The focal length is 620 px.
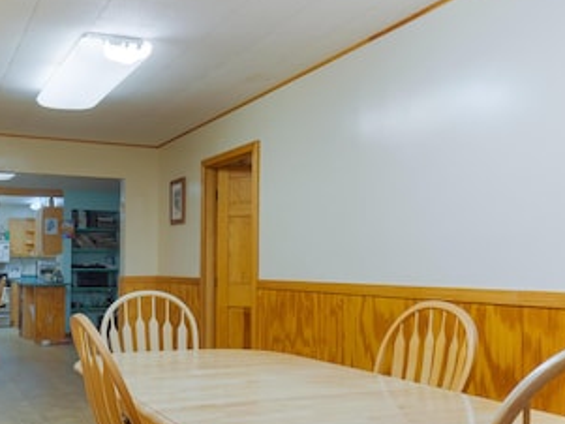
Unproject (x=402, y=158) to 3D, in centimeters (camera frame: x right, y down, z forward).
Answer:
(55, -24, 312)

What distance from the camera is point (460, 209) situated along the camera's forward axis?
280cm

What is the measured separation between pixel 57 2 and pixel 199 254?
269 cm

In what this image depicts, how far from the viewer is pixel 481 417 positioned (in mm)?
1509

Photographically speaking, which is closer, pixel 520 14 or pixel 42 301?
pixel 520 14

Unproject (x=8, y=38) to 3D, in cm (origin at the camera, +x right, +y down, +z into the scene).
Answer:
(-143, -91, 315)

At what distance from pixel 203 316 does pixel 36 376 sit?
172 cm

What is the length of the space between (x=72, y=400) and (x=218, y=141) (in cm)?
229

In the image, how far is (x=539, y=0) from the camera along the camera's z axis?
257cm

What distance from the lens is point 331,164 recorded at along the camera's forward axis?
362 cm

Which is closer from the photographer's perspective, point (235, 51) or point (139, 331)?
point (139, 331)

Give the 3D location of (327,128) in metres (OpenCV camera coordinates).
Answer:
(0.24, -0.46, 3.68)

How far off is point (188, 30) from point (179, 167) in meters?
2.45

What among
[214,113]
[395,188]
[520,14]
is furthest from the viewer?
[214,113]

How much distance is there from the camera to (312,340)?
361 cm

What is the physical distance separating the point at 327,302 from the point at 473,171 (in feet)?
3.77

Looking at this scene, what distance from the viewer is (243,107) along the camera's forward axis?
181 inches

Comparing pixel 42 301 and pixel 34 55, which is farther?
pixel 42 301

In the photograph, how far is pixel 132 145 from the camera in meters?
5.83

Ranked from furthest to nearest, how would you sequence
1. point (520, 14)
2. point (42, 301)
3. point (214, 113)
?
point (42, 301) > point (214, 113) > point (520, 14)

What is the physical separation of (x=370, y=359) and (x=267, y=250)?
49.3 inches

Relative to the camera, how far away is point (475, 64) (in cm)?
279

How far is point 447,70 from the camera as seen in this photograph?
2.91m
